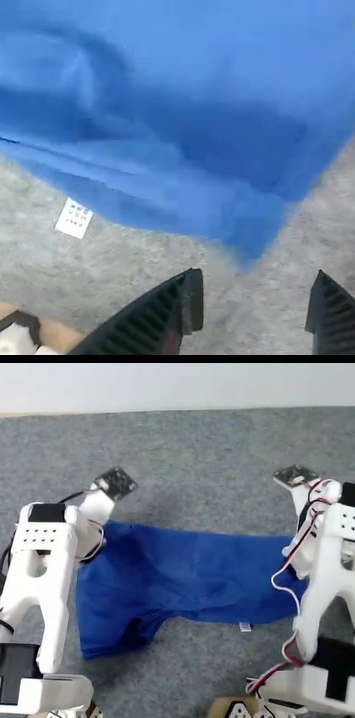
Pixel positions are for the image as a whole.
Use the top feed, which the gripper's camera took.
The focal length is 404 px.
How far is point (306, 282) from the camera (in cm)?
22.6
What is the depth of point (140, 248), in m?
0.222
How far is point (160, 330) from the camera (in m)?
0.104
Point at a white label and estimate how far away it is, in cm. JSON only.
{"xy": [72, 217], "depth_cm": 21.5}
